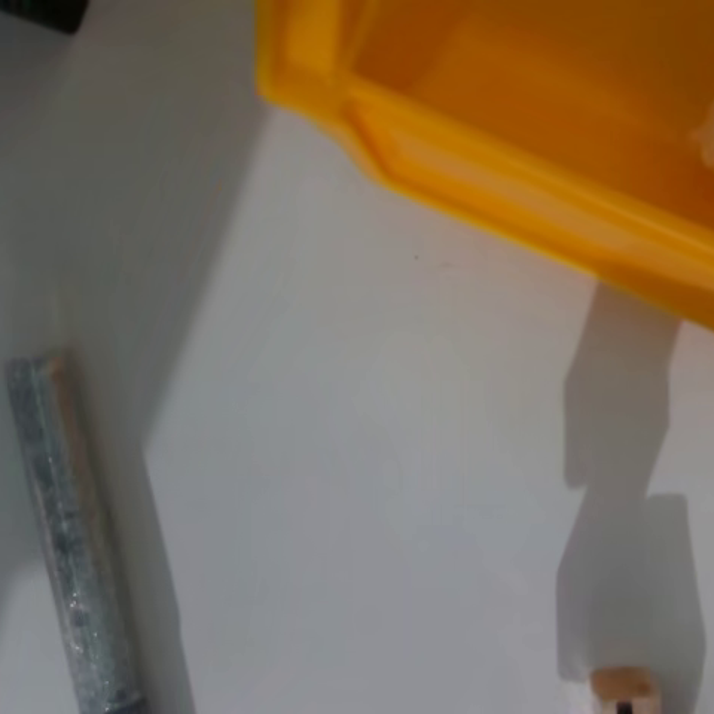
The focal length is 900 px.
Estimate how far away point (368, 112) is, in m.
0.151
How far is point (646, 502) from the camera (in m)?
0.199
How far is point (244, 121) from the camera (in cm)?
21.2
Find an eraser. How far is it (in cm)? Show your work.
Pixel: (622, 689)
Edge pixels: (591, 690), (658, 690)
Size in the image = 658 - 591 = 67 px
True size ~ 1.4 cm
Distance from the camera = focal length * true size / size in the image = 900 * 1.4 / 67 = 18.8 cm
